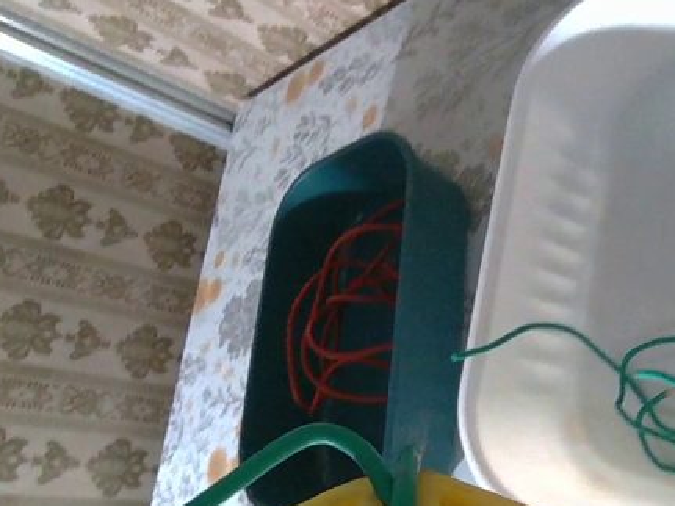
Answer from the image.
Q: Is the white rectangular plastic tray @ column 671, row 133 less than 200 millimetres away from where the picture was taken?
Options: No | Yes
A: No
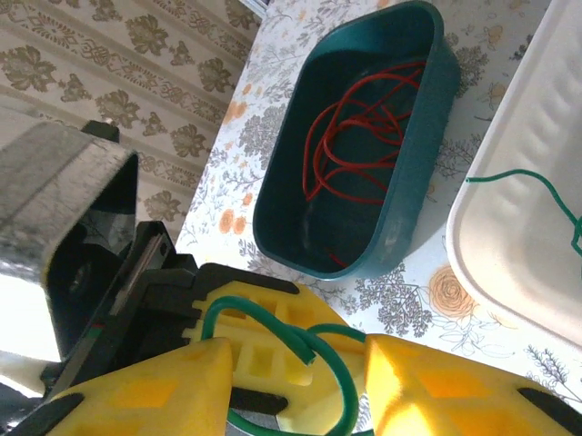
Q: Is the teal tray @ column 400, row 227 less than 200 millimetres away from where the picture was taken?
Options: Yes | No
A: No
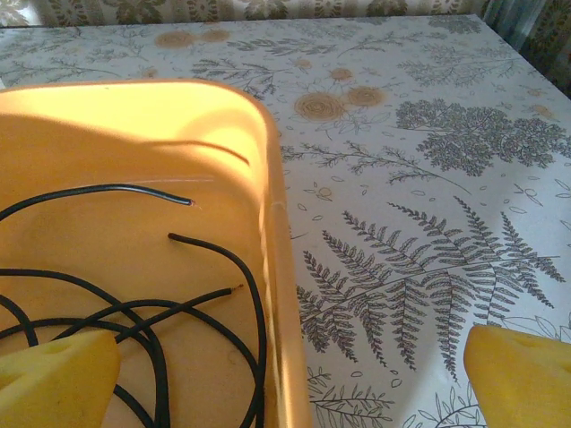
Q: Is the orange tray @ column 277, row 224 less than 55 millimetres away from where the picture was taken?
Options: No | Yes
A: No
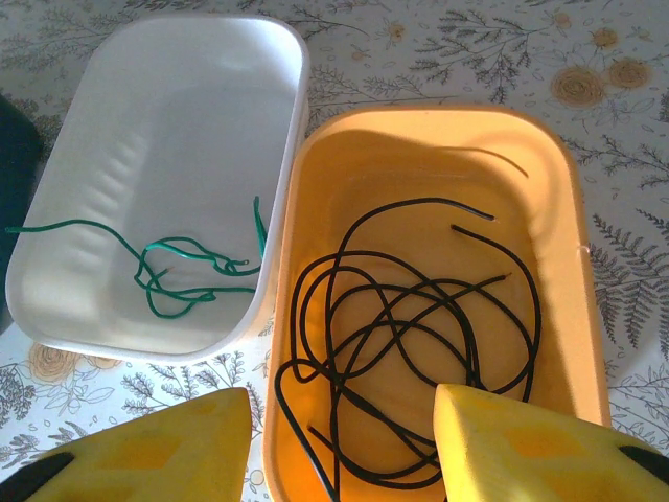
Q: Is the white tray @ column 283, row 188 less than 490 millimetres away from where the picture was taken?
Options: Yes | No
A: Yes
